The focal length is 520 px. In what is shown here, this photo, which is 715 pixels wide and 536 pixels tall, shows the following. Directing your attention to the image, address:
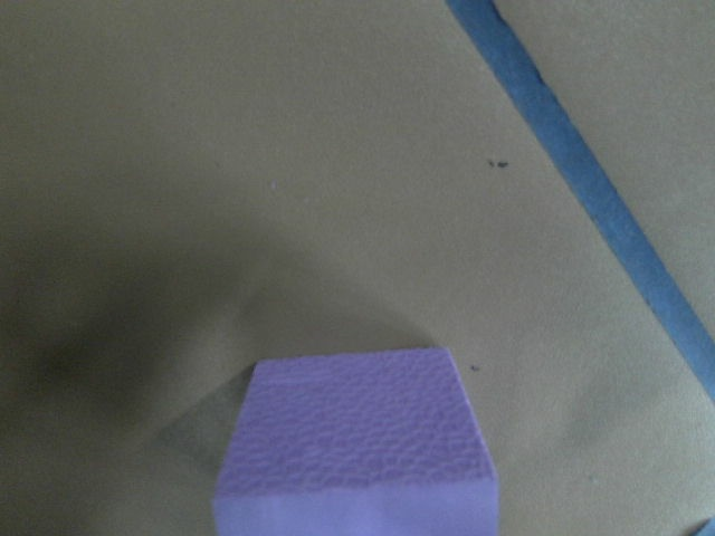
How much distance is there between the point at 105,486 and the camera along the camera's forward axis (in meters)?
0.177

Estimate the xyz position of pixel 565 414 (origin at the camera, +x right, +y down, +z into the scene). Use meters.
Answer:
(0.069, 0.050, 0.172)

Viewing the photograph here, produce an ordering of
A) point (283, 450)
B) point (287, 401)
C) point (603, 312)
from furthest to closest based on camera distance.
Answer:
1. point (603, 312)
2. point (287, 401)
3. point (283, 450)

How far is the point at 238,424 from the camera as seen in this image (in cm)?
12.8

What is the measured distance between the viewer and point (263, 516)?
106 mm

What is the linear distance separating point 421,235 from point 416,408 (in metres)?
0.050

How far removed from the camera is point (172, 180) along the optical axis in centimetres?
14.7

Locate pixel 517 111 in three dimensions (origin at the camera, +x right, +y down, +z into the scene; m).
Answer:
(0.044, -0.043, 0.143)

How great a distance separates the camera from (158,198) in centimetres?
14.8

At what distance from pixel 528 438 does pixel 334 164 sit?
0.367 ft

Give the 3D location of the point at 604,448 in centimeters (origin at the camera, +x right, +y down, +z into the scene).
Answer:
(8.4, 6.2, 17.6)

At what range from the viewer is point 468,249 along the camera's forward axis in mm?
155

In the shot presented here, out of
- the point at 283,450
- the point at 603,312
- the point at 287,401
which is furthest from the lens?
the point at 603,312

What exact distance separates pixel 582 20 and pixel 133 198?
0.133 metres

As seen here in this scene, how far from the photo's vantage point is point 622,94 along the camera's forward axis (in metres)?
0.142

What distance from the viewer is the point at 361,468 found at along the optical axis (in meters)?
0.110

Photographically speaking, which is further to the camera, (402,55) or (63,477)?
(63,477)

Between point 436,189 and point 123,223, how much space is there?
0.300ft

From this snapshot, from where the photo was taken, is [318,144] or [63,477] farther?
[63,477]

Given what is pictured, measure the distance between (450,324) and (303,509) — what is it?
76 millimetres

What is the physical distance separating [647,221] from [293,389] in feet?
0.376

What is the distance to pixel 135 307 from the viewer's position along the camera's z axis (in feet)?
0.519

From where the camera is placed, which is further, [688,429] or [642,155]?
[688,429]
